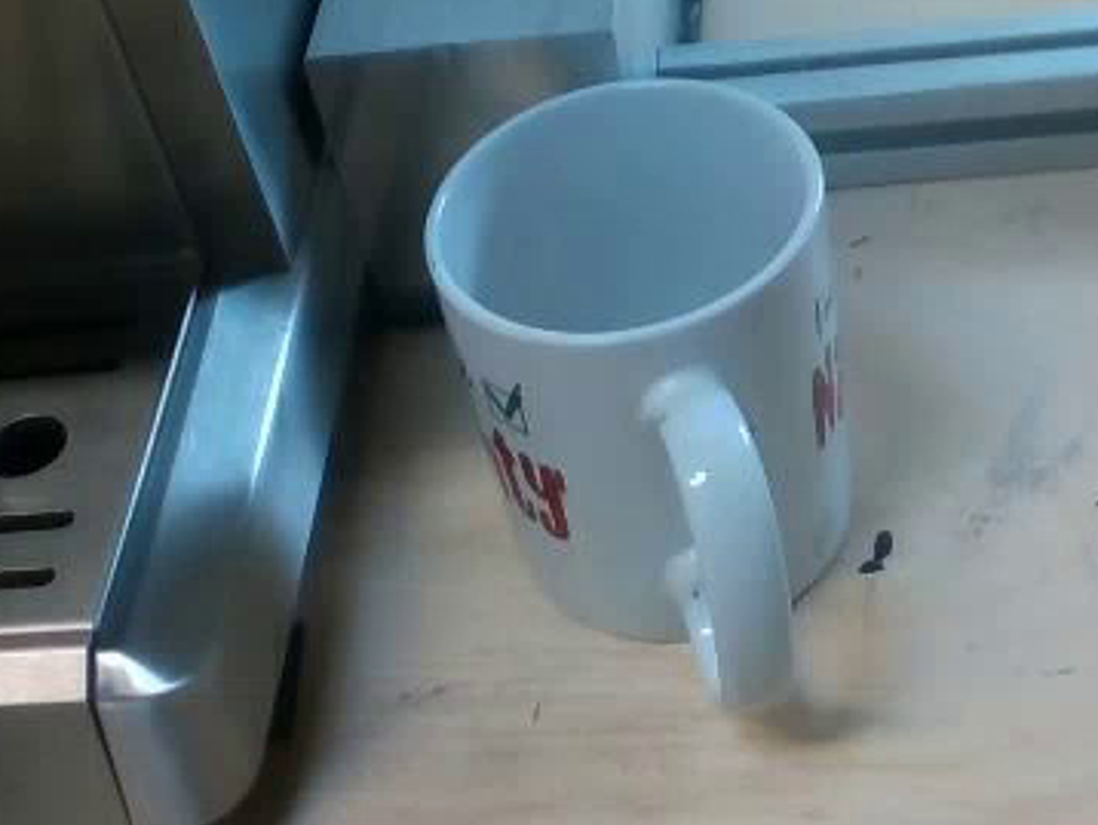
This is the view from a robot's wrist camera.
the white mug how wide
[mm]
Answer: 75 mm.
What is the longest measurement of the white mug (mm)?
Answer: 122 mm.
